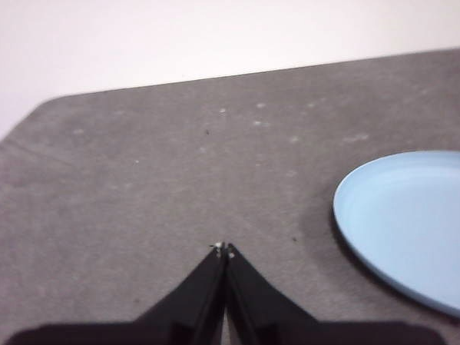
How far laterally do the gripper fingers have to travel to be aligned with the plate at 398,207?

Right: 160 millimetres.

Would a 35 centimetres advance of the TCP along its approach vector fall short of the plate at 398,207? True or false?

False.

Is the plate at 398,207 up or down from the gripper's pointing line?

Down.

